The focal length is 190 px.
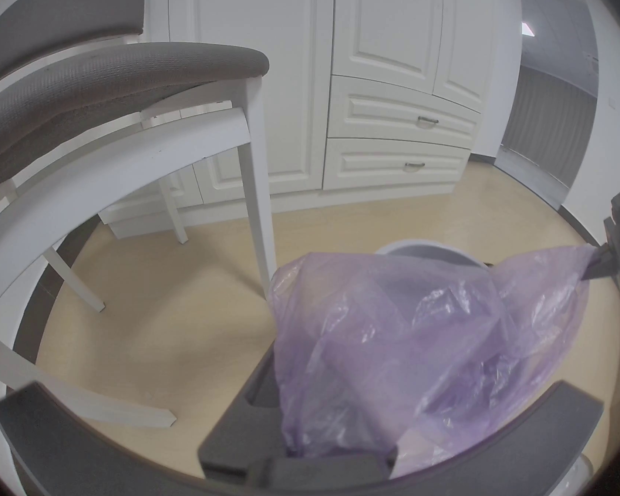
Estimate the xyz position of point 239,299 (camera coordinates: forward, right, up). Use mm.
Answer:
(424, -163, -122)

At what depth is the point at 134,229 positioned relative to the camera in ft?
1.73

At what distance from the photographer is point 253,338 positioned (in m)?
0.36

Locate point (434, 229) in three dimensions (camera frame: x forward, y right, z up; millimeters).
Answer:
(661, 476, 63)

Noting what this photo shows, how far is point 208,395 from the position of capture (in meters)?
0.27

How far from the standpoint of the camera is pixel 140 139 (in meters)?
0.09

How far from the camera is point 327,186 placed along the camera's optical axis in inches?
25.60

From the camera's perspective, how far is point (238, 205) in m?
0.61

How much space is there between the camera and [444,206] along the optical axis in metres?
0.79

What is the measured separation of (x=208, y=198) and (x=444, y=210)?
96.9cm

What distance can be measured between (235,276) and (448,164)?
1.00 meters

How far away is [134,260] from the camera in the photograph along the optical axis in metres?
0.47

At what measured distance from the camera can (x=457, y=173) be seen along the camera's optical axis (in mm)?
799

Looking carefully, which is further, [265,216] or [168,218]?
[168,218]

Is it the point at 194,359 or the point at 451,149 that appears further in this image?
the point at 451,149

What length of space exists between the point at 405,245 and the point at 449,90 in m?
0.74

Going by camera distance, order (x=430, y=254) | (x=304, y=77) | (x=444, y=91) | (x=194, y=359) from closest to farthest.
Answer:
(x=430, y=254) < (x=194, y=359) < (x=304, y=77) < (x=444, y=91)

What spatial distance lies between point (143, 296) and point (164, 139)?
487 millimetres

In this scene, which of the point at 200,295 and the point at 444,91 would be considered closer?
the point at 200,295

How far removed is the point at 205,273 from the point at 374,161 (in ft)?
2.14

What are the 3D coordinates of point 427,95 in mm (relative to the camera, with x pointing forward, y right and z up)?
(486, 421, 516)

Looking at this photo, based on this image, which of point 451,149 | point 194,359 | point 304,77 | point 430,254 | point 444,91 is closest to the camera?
point 430,254

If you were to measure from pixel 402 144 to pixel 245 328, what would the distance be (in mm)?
753
